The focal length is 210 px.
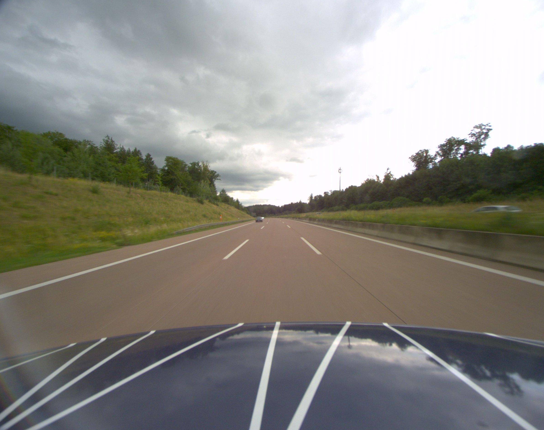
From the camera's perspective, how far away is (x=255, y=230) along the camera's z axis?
23.6 meters

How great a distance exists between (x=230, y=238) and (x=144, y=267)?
8.52 metres

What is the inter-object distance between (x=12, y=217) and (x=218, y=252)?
44.6 ft

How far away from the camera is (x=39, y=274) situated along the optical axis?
7.06 metres

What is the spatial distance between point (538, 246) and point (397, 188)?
7337 centimetres

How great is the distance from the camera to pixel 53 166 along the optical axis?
30.4 meters

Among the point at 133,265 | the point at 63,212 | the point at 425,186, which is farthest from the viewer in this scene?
the point at 425,186

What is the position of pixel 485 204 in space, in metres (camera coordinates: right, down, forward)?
(34.21, -1.64, 32.23)

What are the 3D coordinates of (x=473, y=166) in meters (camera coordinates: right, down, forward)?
(46.86, -11.19, 46.88)

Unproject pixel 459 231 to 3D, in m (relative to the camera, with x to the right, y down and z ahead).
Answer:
(6.83, 0.60, 7.32)

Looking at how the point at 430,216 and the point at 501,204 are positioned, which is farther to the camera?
the point at 501,204

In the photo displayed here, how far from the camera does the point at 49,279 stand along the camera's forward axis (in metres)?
6.39

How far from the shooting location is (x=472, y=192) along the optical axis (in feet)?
144

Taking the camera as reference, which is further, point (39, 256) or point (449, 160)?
point (449, 160)

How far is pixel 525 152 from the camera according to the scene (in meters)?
34.2

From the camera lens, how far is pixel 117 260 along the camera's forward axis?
354 inches

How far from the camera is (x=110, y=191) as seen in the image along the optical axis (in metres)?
27.9

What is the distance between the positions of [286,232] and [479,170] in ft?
157

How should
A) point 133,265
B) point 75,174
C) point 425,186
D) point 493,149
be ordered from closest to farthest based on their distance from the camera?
point 133,265 < point 75,174 < point 493,149 < point 425,186

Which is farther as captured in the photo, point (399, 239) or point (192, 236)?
point (192, 236)

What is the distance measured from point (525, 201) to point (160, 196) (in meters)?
61.1

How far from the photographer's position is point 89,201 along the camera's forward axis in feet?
70.2

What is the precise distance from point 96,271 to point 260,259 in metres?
5.50
